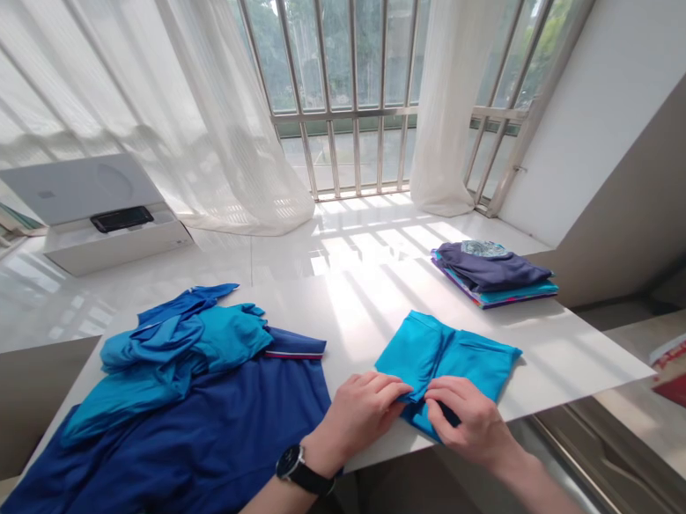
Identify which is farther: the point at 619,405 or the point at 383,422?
the point at 619,405

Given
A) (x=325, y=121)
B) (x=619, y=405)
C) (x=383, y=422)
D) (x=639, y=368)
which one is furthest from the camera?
(x=325, y=121)

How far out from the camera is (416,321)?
505mm

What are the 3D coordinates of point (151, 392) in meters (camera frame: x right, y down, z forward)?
(-0.281, 0.263, 0.411)

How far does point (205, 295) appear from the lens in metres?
0.622

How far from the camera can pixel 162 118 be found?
0.835m

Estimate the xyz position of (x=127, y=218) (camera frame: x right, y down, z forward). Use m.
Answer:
(-0.762, -0.180, 0.995)

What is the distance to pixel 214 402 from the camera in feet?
1.350

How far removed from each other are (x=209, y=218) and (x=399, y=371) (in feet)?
3.452

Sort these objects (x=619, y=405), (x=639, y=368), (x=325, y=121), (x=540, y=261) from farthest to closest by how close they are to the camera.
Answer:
(x=325, y=121) → (x=540, y=261) → (x=619, y=405) → (x=639, y=368)

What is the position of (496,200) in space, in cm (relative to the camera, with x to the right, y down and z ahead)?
(57.0, -27.6, 98.5)

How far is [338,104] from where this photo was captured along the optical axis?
3.102ft

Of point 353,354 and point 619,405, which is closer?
point 353,354

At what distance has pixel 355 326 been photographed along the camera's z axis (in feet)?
1.717

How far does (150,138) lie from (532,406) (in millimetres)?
1290

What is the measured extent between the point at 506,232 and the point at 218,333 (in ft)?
3.311

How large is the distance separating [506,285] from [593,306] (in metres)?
1.038

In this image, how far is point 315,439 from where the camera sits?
1.081 ft

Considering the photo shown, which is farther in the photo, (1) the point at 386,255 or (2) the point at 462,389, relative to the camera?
(1) the point at 386,255

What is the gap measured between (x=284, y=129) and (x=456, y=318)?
0.993 m

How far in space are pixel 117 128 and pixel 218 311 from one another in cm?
85.0

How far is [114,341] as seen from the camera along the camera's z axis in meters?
0.509

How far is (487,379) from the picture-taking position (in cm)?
40.7
